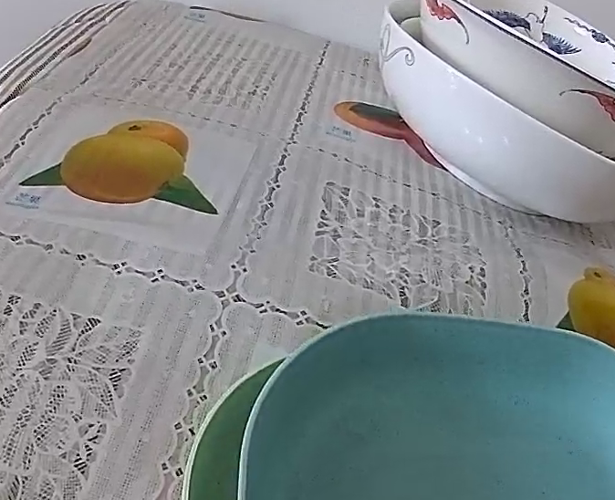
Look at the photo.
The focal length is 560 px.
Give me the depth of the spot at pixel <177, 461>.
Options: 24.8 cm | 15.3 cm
15.3 cm
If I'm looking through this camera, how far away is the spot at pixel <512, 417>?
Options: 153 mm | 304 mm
153 mm
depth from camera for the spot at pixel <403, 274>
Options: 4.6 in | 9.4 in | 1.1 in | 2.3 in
9.4 in
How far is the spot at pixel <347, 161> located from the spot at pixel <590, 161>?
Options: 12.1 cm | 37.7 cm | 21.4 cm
12.1 cm
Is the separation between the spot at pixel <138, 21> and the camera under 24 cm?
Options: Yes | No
No
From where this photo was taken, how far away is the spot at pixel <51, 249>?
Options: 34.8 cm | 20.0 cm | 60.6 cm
20.0 cm
